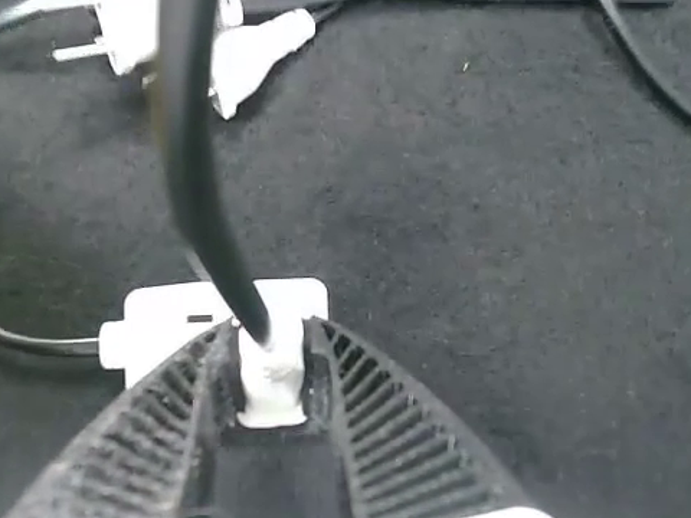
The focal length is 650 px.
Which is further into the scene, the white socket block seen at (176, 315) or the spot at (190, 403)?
white socket block seen at (176, 315)

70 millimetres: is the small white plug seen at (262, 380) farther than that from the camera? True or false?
True

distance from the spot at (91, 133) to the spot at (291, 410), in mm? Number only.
105

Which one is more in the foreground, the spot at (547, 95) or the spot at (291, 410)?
spot at (291, 410)

